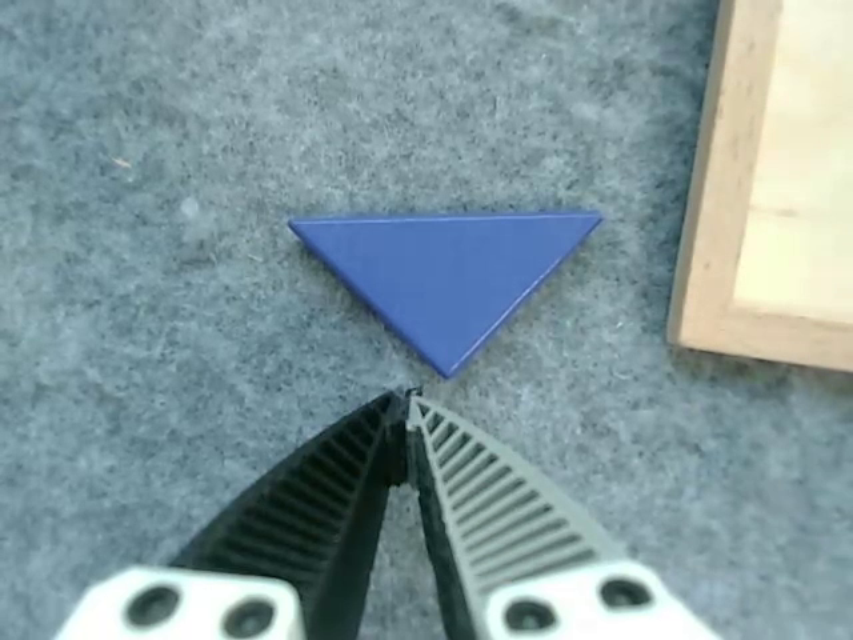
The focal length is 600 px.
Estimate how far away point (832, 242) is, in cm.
11.8
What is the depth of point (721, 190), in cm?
11.7
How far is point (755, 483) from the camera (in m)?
0.122
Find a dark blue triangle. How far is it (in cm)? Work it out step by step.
Pixel: (447, 274)
Opposite edges: (444, 217), (448, 378)
Span in the image = sqrt((448 - 444)^2 + (378 - 217)^2) = 161 px
True span ≈ 3.2 cm
Depth = focal length * true span / span in the image = 600 * 3.2 / 161 = 11.9 cm
